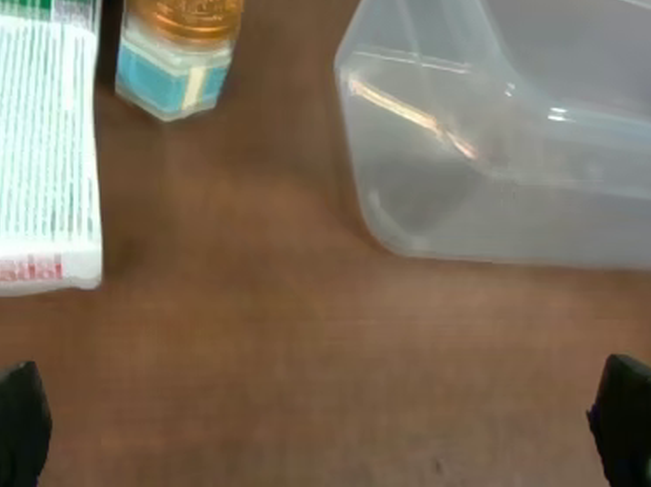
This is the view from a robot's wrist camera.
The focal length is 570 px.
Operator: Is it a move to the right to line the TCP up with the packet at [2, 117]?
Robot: no
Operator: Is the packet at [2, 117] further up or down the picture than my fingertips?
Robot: up
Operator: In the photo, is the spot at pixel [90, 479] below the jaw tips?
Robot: yes
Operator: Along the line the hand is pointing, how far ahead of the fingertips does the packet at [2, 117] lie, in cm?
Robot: 8.2 cm
